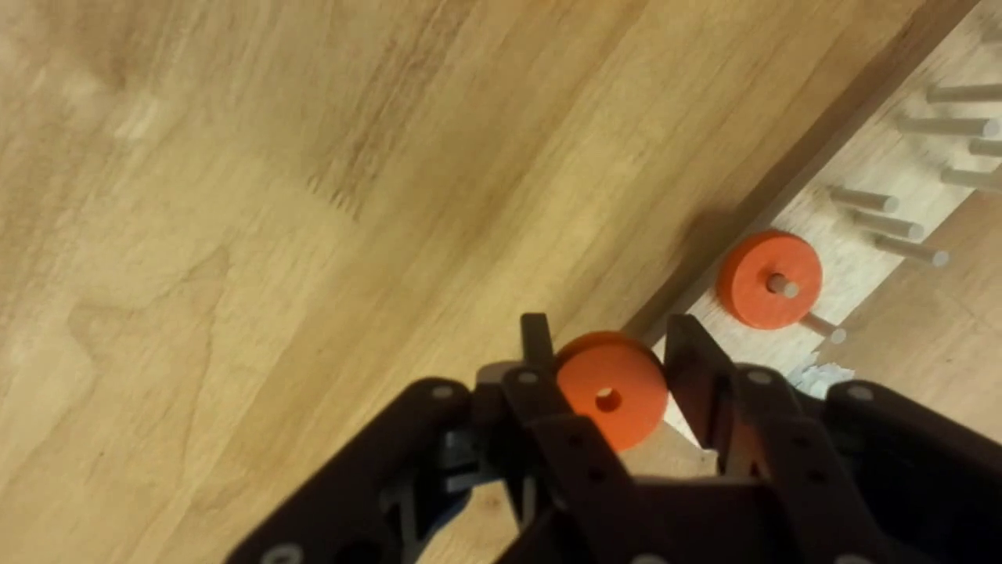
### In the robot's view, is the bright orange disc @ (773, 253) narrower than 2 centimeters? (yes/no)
No.

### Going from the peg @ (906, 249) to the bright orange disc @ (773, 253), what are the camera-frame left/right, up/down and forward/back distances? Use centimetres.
left by 5.0, down by 0.2 and back by 0.4

